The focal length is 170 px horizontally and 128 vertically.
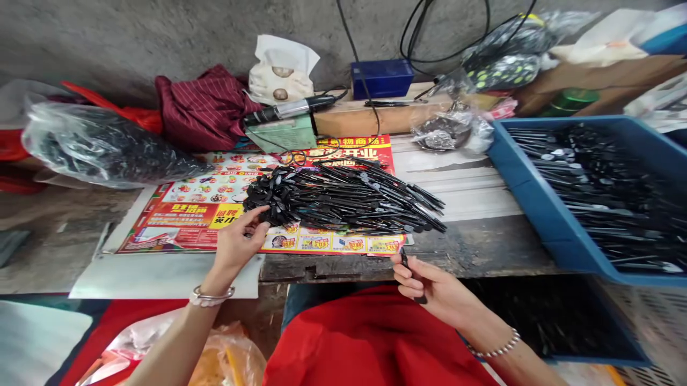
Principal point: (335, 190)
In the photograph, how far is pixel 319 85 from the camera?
0.466 metres

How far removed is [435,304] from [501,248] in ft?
0.670

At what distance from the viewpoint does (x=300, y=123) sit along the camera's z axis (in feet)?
1.313

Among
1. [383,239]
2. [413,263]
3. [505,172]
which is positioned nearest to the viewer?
[413,263]

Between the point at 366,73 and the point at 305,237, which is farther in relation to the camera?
the point at 366,73

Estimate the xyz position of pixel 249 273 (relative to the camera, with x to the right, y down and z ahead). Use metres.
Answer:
(-0.156, 0.200, 0.308)

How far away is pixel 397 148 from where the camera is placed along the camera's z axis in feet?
1.508

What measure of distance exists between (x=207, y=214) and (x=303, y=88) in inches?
18.16

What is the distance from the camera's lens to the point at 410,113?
0.418m

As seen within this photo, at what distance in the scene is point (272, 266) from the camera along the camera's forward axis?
0.986 ft

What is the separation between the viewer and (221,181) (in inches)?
17.31

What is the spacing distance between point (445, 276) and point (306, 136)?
45.6 centimetres

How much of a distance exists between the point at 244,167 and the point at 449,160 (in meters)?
0.543

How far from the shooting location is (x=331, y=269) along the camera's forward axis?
0.962ft

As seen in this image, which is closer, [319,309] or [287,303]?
[319,309]

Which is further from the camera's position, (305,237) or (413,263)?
(305,237)

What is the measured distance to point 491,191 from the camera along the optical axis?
383 mm

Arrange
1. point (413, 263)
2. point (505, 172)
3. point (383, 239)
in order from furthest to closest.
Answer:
point (505, 172) > point (383, 239) > point (413, 263)

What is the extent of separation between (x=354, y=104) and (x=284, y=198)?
353 mm

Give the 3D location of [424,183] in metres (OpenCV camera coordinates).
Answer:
(0.212, -0.024, 0.401)

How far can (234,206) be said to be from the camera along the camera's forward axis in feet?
1.307

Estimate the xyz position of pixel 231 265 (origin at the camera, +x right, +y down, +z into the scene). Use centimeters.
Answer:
(-15.1, 14.4, 24.5)

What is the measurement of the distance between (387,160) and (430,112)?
0.616 feet
